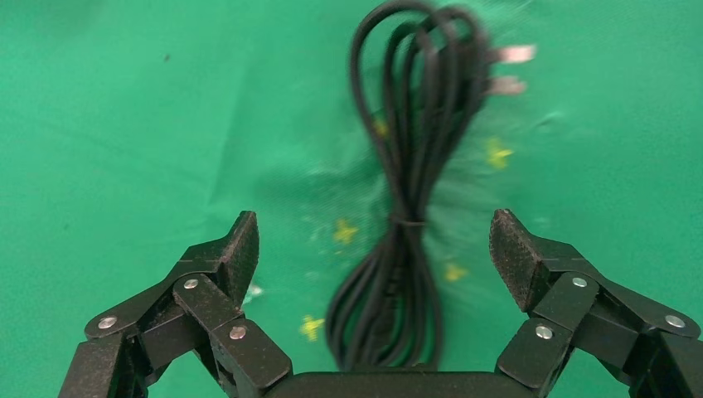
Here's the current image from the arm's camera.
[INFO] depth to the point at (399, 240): 16.1 cm
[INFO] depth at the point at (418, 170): 15.5 cm
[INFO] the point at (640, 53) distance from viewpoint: 14.2 cm
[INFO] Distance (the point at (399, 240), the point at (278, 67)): 10.0 cm
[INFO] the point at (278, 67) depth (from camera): 17.3 cm
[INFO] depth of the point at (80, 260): 21.2 cm
